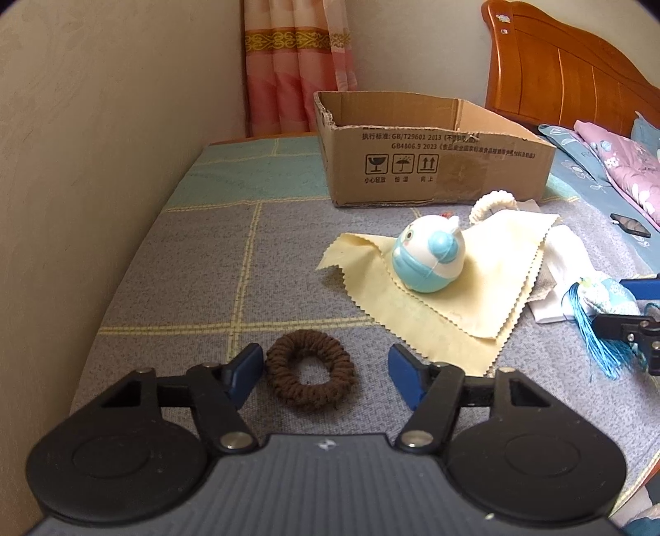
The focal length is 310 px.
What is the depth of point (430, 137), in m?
0.233
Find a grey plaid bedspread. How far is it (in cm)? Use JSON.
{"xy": [173, 268], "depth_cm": 22.3}
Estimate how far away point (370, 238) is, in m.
0.206
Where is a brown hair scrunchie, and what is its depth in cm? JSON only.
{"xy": [310, 369], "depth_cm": 15.8}
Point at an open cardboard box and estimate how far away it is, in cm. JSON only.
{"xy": [433, 161], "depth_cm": 25.0}
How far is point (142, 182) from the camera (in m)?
0.269
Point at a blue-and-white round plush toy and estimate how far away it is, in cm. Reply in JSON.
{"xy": [429, 260], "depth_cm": 16.8}
